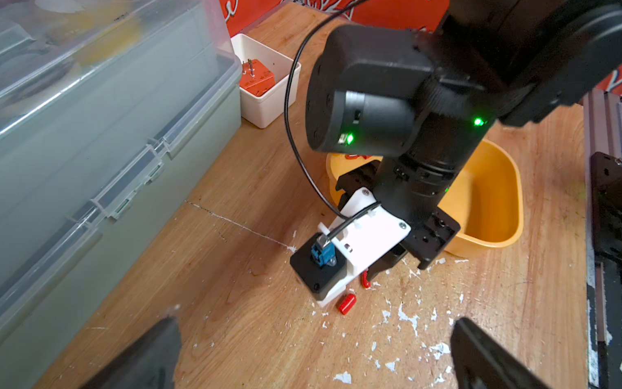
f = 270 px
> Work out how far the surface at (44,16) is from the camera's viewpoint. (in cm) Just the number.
23.6
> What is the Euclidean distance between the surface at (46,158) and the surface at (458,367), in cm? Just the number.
29.3
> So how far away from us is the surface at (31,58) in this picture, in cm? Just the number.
20.3
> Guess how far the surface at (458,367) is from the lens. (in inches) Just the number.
3.7
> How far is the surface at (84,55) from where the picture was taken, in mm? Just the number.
213
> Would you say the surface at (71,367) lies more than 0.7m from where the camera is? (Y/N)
N
